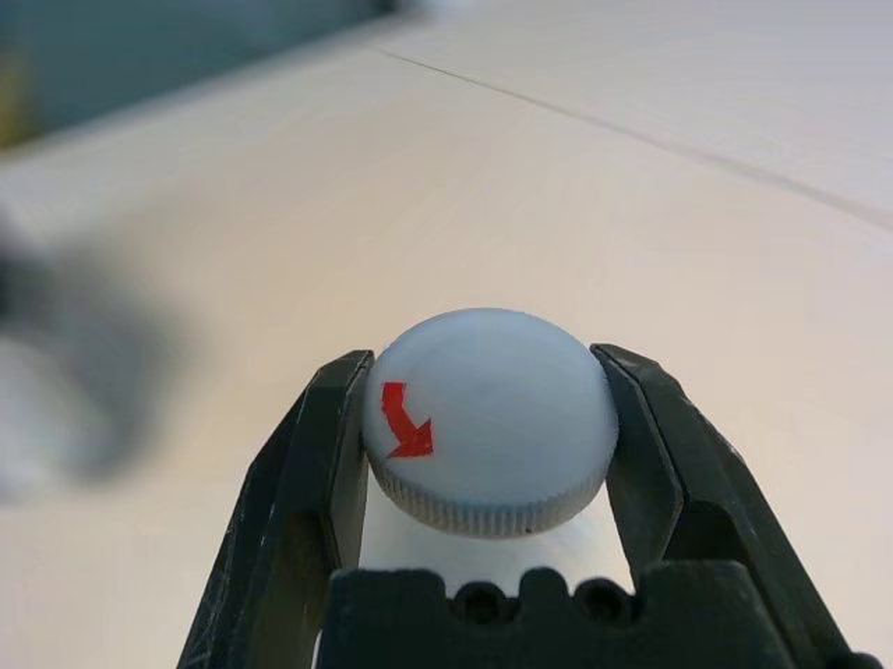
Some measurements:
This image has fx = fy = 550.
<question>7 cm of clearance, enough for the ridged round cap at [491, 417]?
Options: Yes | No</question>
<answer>Yes</answer>
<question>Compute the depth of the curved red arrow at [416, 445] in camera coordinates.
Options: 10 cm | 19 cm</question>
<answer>10 cm</answer>
